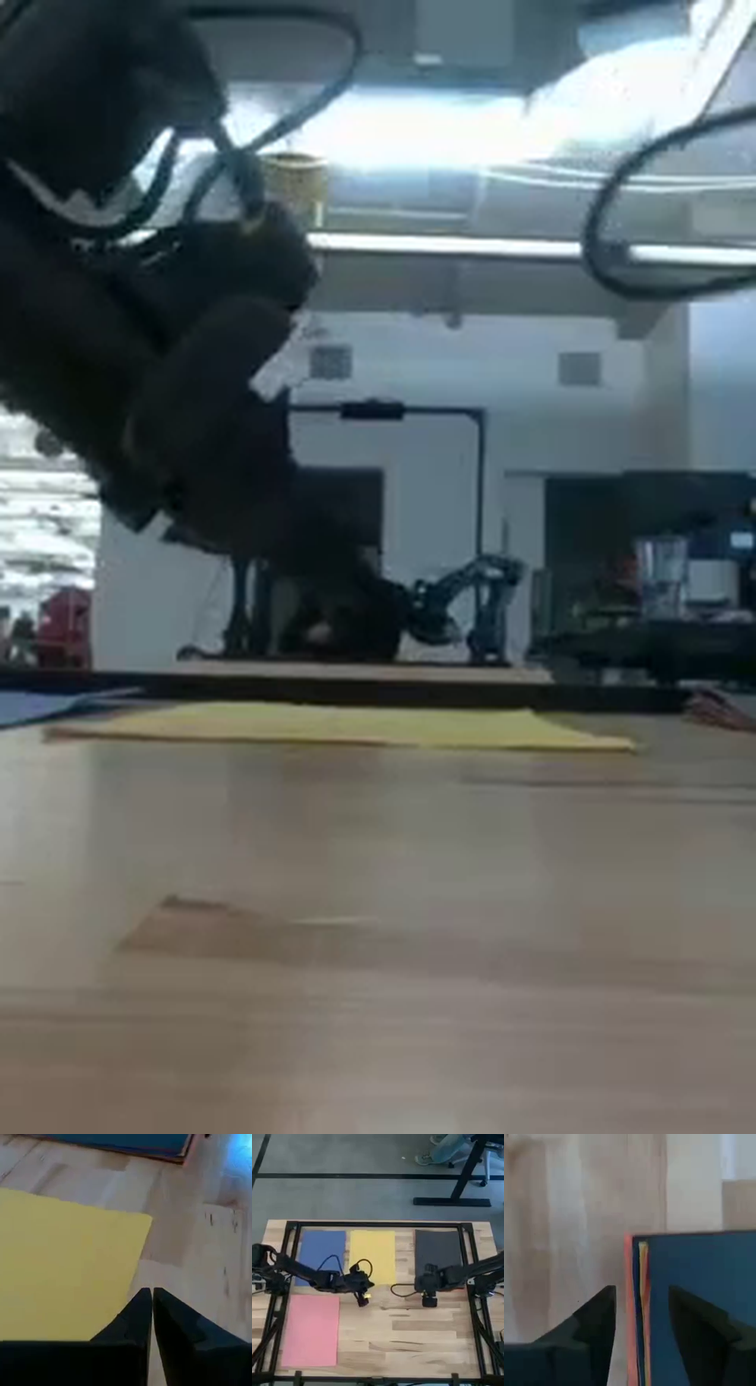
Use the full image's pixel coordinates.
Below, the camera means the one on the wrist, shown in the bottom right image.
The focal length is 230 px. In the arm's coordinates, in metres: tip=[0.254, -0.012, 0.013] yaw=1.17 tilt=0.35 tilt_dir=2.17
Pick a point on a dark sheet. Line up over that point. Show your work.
Dark sheet: at (750, 1282)
Going straight down, the gripper lands at: (632, 1288)
Offset right in the image ≈ 0.081 m
Offset up in the image ≈ 0.002 m
Image right, in the arm's axes = (cos(yaw), sin(yaw)) = (cos(1.17), sin(1.17)) = (0.390, 0.921)
Image up, in the arm's axes = (-sin(yaw), cos(yaw)) = (-0.921, 0.390)
Move = offset right × image right + offset up × image up = 0.081 × (0.390, 0.921) + 0.002 × (-0.921, 0.390) = (0.030, 0.075) m
New position = tip + move = (0.254, -0.012) + (0.030, 0.075) = (0.284, 0.063) m
Distance to move = √(0.030² + 0.075²) = 0.081 m
Lined up to begin with (within 0.02 m)? 0.081 ≥ 0.02, so no
